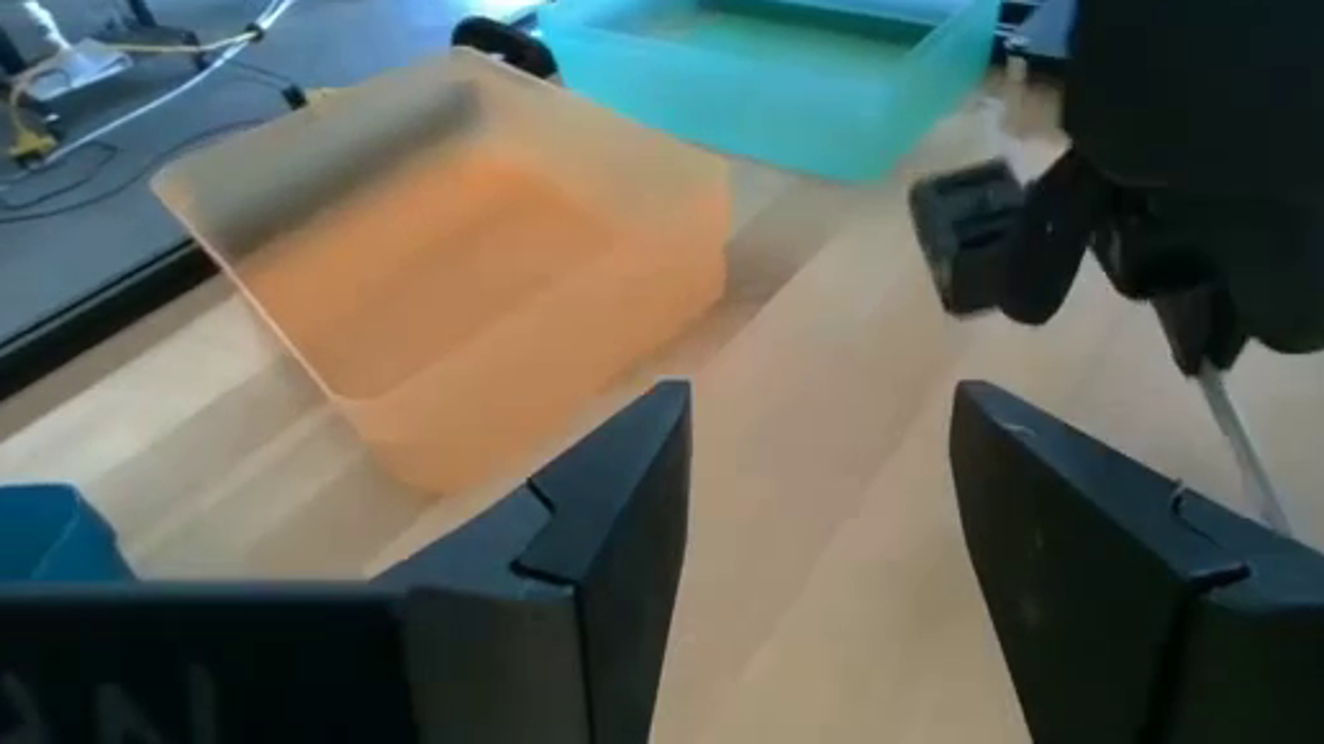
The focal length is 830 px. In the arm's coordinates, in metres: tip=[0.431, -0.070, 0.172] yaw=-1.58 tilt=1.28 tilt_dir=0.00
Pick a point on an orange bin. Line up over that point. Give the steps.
Orange bin: at (460, 229)
Spot straight below the gripper: below the image
Offset right in the image ~ -0.183 m
Offset up in the image ~ 0.327 m
Image right, in the arm's axes = (cos(yaw), sin(yaw)) = (cos(-1.58), sin(-1.58)) = (-0.009, -1.000)
Image up, in the arm's axes = (-sin(yaw), cos(yaw)) = (1.000, -0.009)
Move = offset right * image right + offset up * image up = -0.183 * (-0.009, -1.000) + 0.327 * (1.000, -0.009) = (0.329, 0.180) m
Goal = tip + move = (0.431, -0.070) + (0.329, 0.180) = (0.760, 0.110) m
Distance to move = sqrt(0.329**2 + 0.180**2) = 0.375 m
Lined up to begin with (within 0.02 m)? 0.375 >= 0.02, so no
